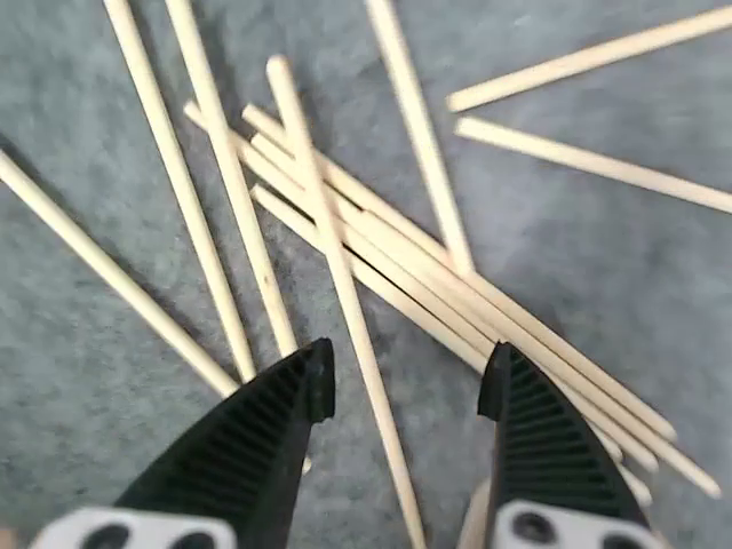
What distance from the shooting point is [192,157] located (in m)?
0.15

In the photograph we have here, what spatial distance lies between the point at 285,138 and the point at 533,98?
75 millimetres

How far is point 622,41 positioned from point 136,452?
20.5 centimetres

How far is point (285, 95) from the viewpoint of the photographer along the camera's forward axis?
0.14 meters

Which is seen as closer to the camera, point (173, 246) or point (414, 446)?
point (173, 246)

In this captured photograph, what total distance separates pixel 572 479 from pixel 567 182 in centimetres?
10.5

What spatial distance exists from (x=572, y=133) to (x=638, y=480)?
14.4 centimetres

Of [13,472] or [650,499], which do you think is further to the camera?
[650,499]

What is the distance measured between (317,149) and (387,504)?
0.14 metres

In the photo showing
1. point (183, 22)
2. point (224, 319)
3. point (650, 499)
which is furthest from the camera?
point (650, 499)

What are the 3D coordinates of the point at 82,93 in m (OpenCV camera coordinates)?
(-0.081, -0.050, 0.141)

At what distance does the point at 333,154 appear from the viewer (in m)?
0.15

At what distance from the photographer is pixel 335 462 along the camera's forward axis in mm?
191

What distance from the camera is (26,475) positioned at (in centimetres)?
17.9

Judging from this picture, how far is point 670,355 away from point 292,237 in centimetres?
14.3

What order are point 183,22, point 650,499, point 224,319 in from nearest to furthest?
point 183,22
point 224,319
point 650,499

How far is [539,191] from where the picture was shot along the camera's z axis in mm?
164

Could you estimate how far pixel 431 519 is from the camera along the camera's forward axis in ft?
0.67

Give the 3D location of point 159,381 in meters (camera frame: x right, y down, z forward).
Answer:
(-0.073, 0.035, 0.172)

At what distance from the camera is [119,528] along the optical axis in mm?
70

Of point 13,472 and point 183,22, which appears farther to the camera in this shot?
point 13,472

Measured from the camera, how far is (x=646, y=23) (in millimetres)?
152

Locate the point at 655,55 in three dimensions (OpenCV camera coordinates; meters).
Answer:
(0.084, -0.066, 0.156)
